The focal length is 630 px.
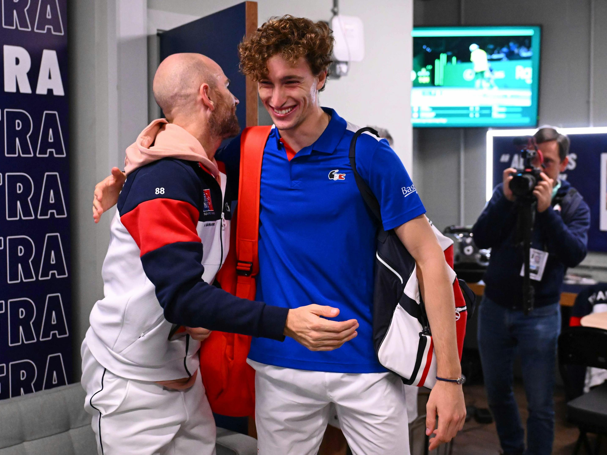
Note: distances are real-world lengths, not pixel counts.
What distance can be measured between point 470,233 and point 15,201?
250cm

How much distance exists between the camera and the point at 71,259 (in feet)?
8.90

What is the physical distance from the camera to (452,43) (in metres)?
5.37

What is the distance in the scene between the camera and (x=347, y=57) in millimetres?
3305

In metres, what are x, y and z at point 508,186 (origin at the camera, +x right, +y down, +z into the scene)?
(0.98, -0.20, 2.97)

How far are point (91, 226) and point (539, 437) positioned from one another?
2293mm

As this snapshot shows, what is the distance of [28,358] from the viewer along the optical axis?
2.57 m

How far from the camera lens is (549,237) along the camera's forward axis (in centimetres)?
301

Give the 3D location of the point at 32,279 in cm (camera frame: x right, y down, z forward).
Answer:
(-107, 21, 256)

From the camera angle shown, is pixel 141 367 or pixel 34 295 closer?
pixel 141 367

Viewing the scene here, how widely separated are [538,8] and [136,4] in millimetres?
3871

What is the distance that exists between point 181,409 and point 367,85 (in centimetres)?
226

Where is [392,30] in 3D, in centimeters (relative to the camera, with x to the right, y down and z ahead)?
(50, -111, 353)

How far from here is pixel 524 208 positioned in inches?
117

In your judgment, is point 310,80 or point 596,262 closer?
point 310,80

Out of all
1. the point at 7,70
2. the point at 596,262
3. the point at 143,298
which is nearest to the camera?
the point at 143,298

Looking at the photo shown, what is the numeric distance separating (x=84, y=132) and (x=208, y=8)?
0.79 m

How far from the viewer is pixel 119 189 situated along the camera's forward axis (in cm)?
184

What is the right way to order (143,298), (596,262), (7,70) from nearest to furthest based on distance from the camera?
(143,298) → (7,70) → (596,262)

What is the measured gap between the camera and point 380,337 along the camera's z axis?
1547 mm

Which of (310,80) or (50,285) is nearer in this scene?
(310,80)

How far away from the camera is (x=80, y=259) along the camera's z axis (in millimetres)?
2719

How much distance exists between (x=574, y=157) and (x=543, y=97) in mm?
610
